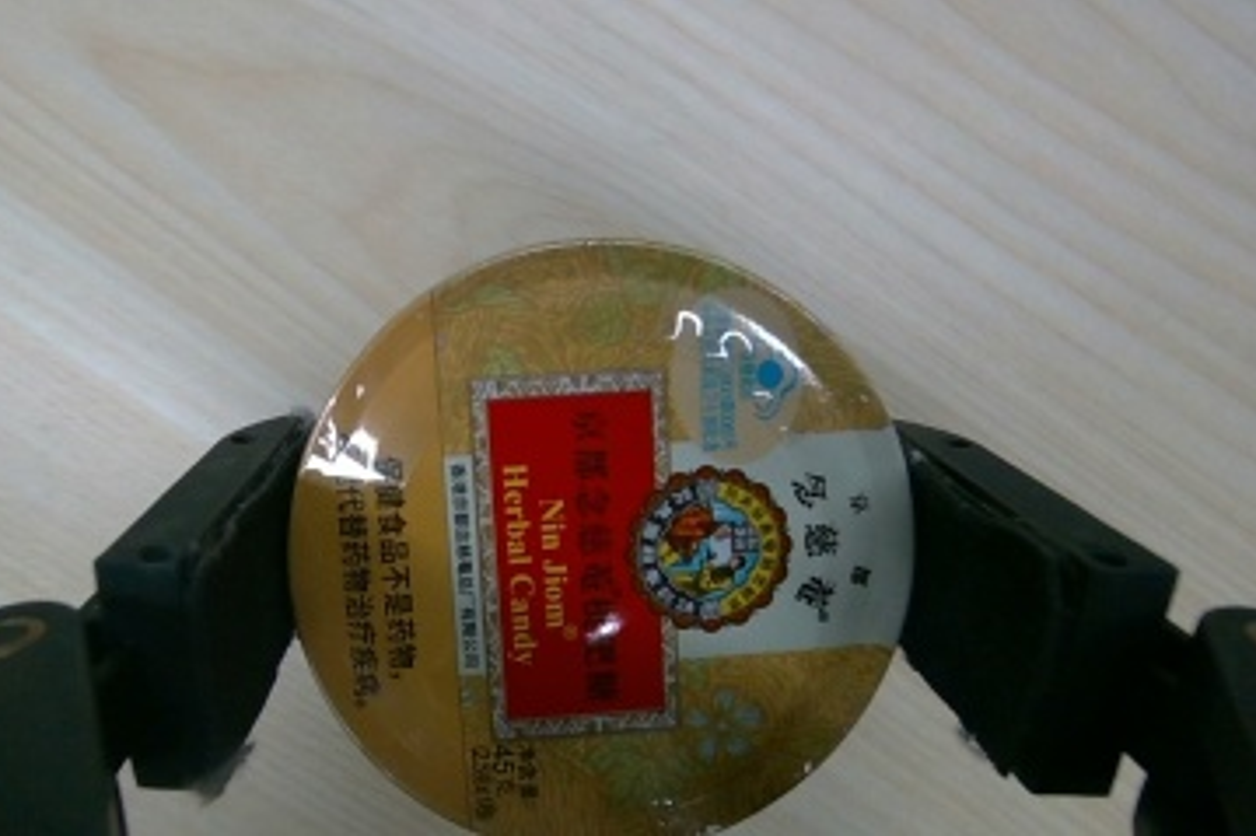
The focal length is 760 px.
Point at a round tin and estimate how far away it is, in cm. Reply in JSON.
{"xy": [603, 501], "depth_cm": 7.1}
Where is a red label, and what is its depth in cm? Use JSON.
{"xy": [572, 442], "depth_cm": 7.0}
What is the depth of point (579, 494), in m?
0.071
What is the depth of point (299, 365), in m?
0.146
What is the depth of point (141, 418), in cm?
14.4
